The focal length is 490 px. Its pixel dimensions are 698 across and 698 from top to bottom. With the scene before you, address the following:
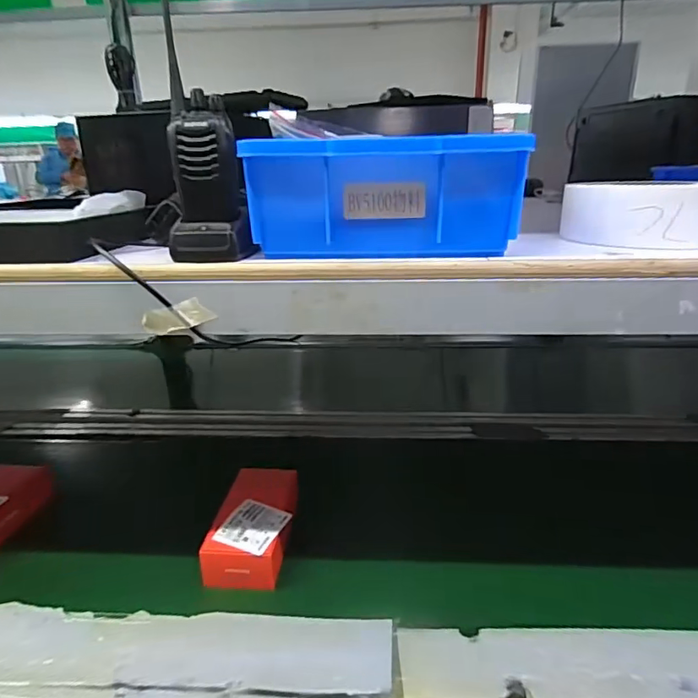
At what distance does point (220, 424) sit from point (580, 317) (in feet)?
2.78

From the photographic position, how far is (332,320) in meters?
0.45

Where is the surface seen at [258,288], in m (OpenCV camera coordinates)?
(-0.081, -0.054, 0.442)

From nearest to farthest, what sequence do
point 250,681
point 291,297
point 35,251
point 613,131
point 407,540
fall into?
point 291,297
point 250,681
point 35,251
point 407,540
point 613,131

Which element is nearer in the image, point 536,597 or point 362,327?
point 362,327

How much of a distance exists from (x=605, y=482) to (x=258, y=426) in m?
0.70

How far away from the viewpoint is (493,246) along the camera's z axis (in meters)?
0.43

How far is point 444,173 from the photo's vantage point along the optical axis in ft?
1.32

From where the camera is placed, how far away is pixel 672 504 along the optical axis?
0.71 m

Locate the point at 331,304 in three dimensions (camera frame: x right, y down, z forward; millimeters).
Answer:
(-16, -40, 448)

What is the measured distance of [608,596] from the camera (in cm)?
73.9

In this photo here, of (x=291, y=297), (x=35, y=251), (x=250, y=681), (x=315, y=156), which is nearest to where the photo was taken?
(x=315, y=156)

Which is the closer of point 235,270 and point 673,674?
point 235,270

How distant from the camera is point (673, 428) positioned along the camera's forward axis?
97.9cm

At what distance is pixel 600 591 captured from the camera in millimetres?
748

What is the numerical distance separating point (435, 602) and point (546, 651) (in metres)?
0.36

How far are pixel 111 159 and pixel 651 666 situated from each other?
1.22 meters

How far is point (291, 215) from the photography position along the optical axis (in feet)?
1.39

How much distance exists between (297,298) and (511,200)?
0.661 ft

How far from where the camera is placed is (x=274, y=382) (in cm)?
163.4

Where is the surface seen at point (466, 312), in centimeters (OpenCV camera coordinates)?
(10.4, -3.3, 43.9)

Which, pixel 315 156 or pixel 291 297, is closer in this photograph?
pixel 315 156

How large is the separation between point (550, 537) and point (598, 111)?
871mm
